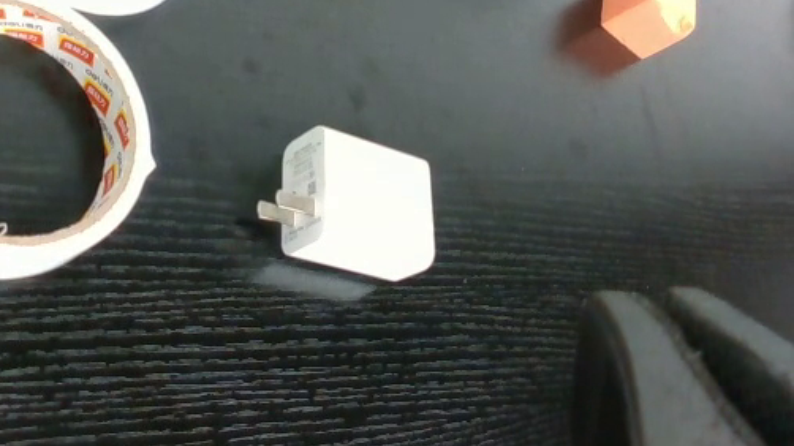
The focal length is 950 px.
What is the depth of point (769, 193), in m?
0.600
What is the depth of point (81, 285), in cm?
31.3
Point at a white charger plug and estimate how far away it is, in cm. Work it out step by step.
Location: (355, 204)
Edges: (281, 183), (433, 233)
Apparent span = √((433 - 281)² + (233 - 183)²) = 160 px
Actual span ≈ 6.2 cm
Distance = focal length · actual span / apparent span = 950 · 6.2 / 160 = 36.8 cm
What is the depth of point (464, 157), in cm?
44.8
